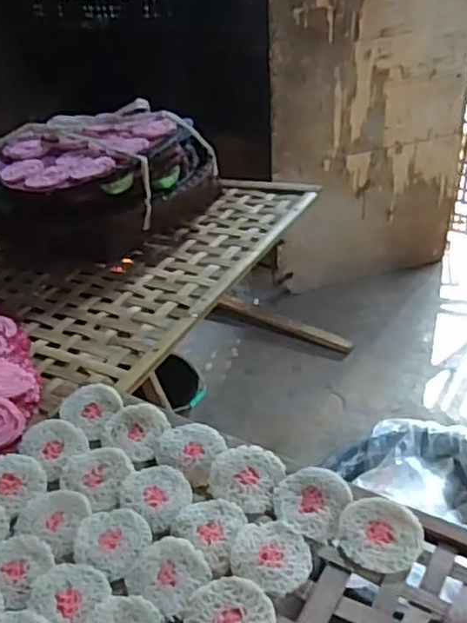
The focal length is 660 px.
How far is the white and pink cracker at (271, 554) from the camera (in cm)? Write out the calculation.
Edges: (229, 560), (313, 560)
Real span ~ 8.0 cm
Span in the image = 313 - 229 = 84 px
Distance = focal length * real span / span in the image = 660 * 8.0 / 84 = 62.9 cm
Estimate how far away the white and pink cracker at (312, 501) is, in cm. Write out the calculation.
Edges: (274, 490), (336, 531)
Real span ~ 7.6 cm
Span in the image = sqrt((336 - 274)**2 + (531 - 490)**2) = 74 px
Distance = focal length * real span / span in the image = 660 * 7.6 / 74 = 67.8 cm
